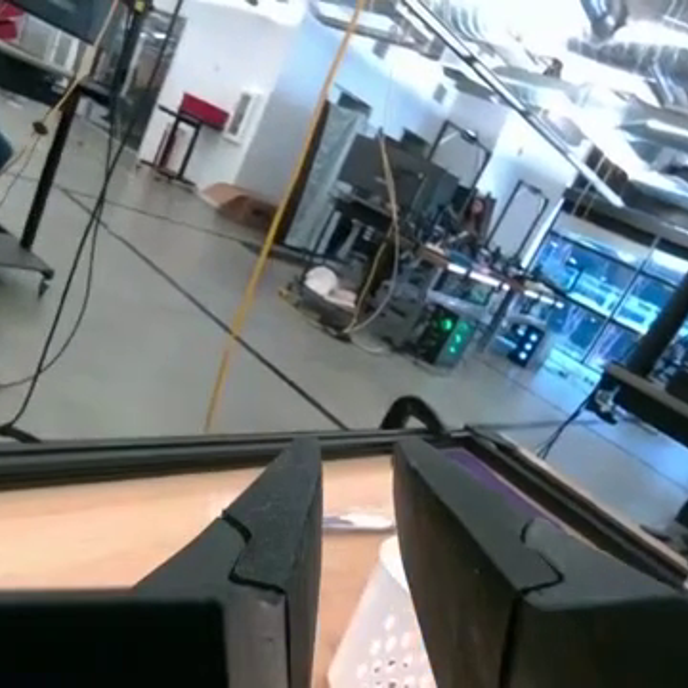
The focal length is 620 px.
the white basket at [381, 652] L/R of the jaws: right
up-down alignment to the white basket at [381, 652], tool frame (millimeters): down: 182
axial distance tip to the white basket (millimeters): 132
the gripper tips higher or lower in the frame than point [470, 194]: lower
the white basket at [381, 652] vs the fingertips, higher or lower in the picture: lower
